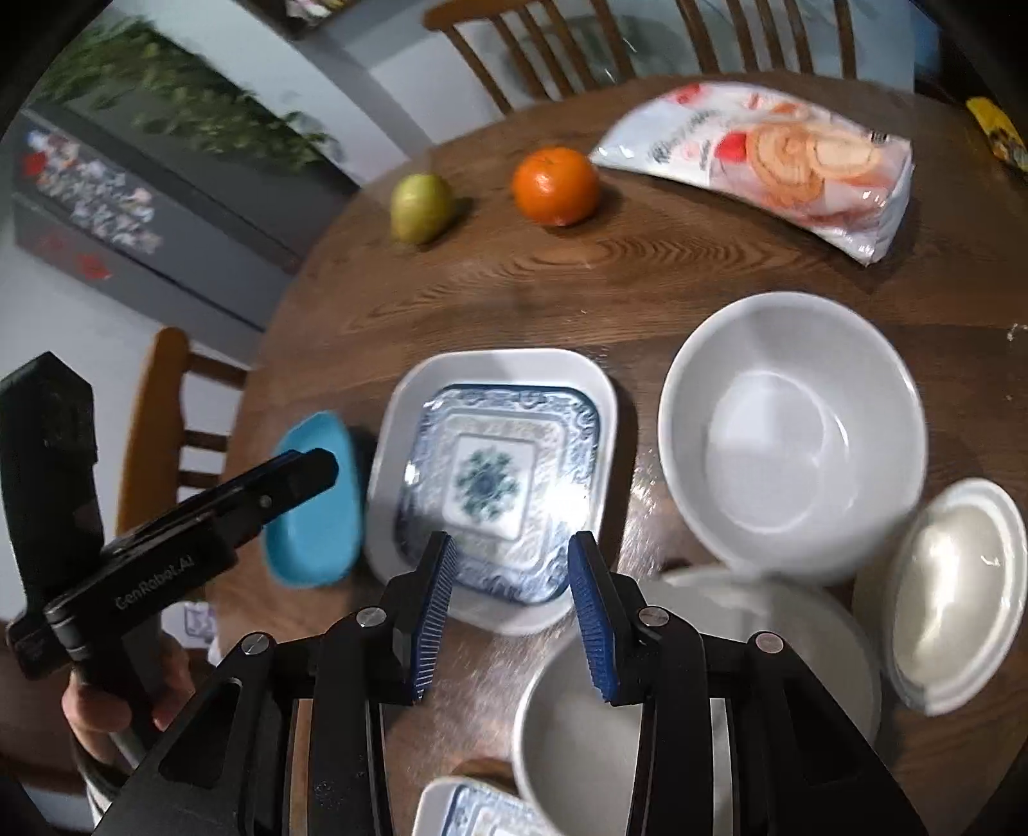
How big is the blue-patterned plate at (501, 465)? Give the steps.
Physical size ≈ 11.9 cm
Opposite edges: (478, 590), (518, 385)
Size in the image = √((518 - 478)² + (590 - 385)²) = 209 px
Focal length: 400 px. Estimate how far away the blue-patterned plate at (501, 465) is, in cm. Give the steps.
Depth = focal length · physical size / size in the image = 400 · 11.9 / 209 = 22.8 cm
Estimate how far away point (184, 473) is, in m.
0.446
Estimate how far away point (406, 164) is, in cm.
41.3
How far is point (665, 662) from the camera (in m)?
0.063
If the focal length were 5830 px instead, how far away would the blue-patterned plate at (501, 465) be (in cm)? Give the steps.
Depth = focal length · physical size / size in the image = 5830 · 11.9 / 209 = 331.9 cm
